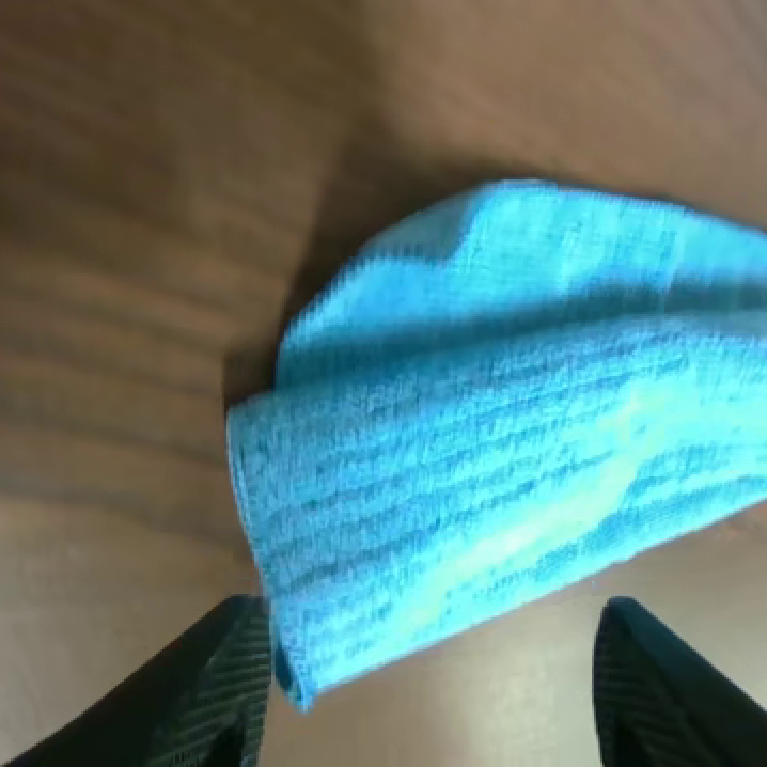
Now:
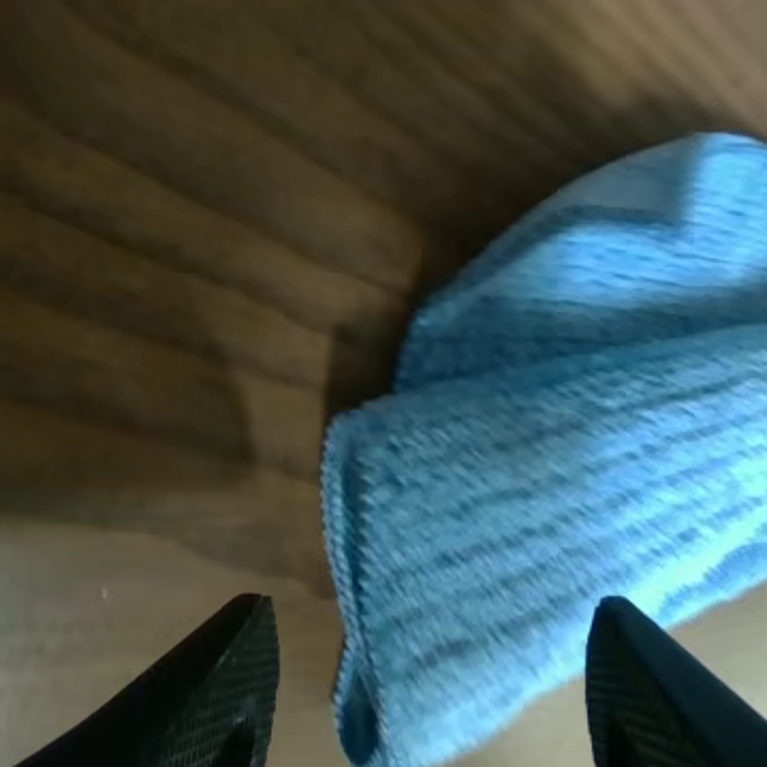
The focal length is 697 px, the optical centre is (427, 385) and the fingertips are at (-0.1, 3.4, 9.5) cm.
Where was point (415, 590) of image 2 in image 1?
[297, 532]
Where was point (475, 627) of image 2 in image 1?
[350, 560]
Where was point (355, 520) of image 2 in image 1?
[245, 478]
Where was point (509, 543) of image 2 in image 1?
[364, 492]
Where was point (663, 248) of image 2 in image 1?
[485, 272]
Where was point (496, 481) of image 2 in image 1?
[348, 444]
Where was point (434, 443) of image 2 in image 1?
[294, 419]
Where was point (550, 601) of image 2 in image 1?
[405, 534]
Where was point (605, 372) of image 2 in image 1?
[438, 363]
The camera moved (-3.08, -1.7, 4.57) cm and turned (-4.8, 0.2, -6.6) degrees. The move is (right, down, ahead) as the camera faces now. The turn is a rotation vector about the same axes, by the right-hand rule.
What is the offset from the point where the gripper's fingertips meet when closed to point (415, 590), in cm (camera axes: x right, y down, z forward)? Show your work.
In image 1: (297, 532)
Lens distortion: small
With the camera's turn undone = (297, 532) rotated by (4.8, -0.2, 6.6) degrees = (284, 456)
Disparity in y = 456 - 590 = -134 px
Pixels from centre = 456 - 385 = 71 px
Depth = (focal length · move down - pixels from centre · move ahead) / disparity = (697 · (-1.7) - 71 · 4.57) / (-134) = (-1184.9 - 324.47) / (-134) = -1509.37 / (-134) = 11.3 cm
Right of the camera = (x - centre x) · depth / focal length = (415 - 427) · 11.3 / 697 = -0.2 cm
Down from the camera = (y - centre y) · depth / focal length = (590 - 385) · 11.3 / 697 = 3.3 cm
From the fingertips = (right, down, depth) - fingertips = (-0.2, 3.3, 11.3) - (-0.1, 3.4, 9.5) = (-0.1, -0.1, 1.8) cm
Would closing now pinch that exact spot? no
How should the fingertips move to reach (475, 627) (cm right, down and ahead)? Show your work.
In image 1: (350, 560)
Lens distortion: small
With the camera's turn undone = (350, 560) rotated by (4.8, -0.2, 6.6) degrees = (333, 489)
Disparity in x = 333 - 475 = -142 px
Pixels from centre = 333 - 427 = -94 px
Depth = (focal length · move right - pixels from centre · move ahead) / disparity = (697 · (-3.08) - (-94) · 4.57) / (-142) = (-2146.76 - (-429.58)) / (-142) = -1717.18 / (-142) = 12.1 cm
Right of the camera = (x - centre x) · depth / focal length = (475 - 427) · 12.1 / 697 = 0.8 cm
Down from the camera = (y - centre y) · depth / focal length = (627 - 385) · 12.1 / 697 = 4.2 cm
From the fingertips = (right, down, depth) - fingertips = (0.8, 4.2, 12.1) - (-0.1, 3.4, 9.5) = (0.9, 0.8, 2.6) cm
Would closing now pinch that exact spot? no
